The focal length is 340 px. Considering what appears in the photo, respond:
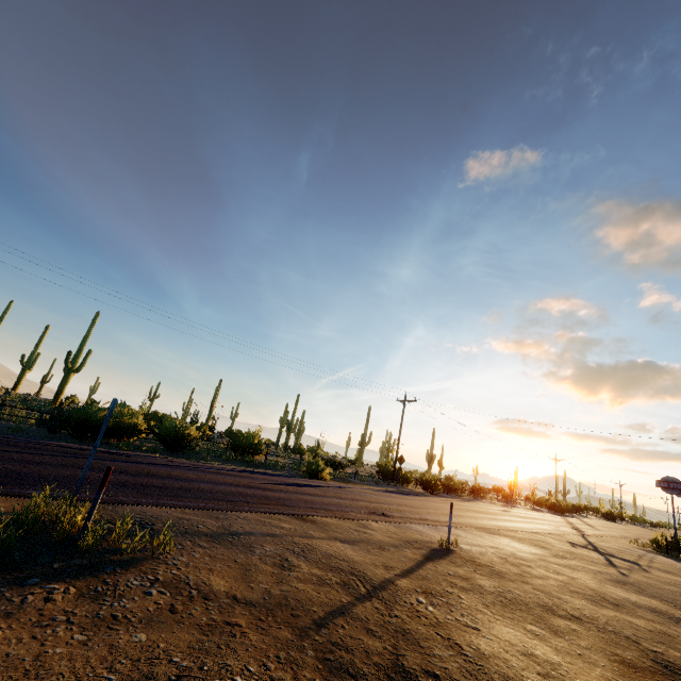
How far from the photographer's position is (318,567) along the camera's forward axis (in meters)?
5.48

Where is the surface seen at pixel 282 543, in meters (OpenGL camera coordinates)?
(-1.05, -3.66, -6.14)

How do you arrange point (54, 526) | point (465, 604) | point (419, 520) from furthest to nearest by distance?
point (419, 520) → point (465, 604) → point (54, 526)

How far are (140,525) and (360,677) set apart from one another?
412 centimetres

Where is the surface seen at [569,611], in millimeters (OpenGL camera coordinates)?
(4209, -4971, -6250)

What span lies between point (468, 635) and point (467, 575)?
3073mm

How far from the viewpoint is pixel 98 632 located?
9.43 feet

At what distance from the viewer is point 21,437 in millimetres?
11477

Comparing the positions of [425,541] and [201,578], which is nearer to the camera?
[201,578]

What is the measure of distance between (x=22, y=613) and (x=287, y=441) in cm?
4290

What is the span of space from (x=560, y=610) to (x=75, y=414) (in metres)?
17.5

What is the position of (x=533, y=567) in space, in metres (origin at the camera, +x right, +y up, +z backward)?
(5.16, -6.07, -9.10)

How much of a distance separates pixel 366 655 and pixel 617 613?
21.9 ft

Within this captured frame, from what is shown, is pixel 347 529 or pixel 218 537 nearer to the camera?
pixel 218 537

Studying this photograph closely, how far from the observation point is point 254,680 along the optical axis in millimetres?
2691

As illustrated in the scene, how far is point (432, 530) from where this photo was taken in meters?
11.1

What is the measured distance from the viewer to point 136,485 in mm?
7867

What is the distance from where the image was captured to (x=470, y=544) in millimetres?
10211

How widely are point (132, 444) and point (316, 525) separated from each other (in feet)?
35.5

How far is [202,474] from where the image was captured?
12.0 meters

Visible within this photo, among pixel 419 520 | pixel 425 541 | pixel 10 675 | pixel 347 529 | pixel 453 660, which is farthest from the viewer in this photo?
pixel 419 520

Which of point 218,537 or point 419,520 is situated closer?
point 218,537

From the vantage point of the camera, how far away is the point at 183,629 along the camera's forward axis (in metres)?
3.18
